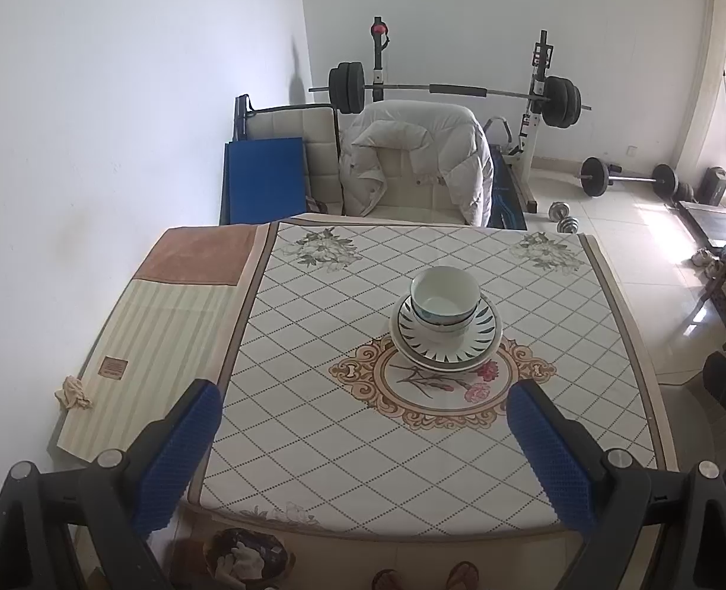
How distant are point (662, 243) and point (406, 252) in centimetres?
216.0

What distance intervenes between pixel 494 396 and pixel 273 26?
72.86 inches

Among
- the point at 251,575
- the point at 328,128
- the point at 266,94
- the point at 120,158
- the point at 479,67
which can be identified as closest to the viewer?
the point at 120,158

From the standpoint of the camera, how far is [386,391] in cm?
59.6

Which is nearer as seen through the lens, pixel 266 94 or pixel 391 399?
pixel 391 399

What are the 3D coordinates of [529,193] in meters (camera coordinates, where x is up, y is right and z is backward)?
(0.638, 1.066, -2.094)

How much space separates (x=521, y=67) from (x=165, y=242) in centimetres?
228.8

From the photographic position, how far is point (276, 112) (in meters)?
1.26

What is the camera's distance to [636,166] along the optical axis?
2204 mm

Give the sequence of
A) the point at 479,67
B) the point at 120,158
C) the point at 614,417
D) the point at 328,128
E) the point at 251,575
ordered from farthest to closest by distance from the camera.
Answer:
the point at 479,67, the point at 328,128, the point at 251,575, the point at 120,158, the point at 614,417

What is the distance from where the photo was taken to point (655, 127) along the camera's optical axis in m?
1.91

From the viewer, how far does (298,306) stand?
2.390 feet

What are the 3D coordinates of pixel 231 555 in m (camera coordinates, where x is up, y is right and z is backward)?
(-0.743, -0.368, -0.790)

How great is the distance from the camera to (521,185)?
2.15 metres

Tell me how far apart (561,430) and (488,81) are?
2502 mm

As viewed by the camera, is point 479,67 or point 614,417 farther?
point 479,67

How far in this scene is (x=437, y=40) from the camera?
1.84 metres

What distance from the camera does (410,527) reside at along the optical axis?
1.456ft

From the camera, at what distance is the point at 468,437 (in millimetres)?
532

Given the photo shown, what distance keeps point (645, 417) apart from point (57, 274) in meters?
1.18

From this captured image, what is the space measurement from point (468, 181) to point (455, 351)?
2.762ft

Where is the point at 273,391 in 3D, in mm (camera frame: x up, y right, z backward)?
(-168, -156, -606)

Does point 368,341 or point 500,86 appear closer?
point 368,341
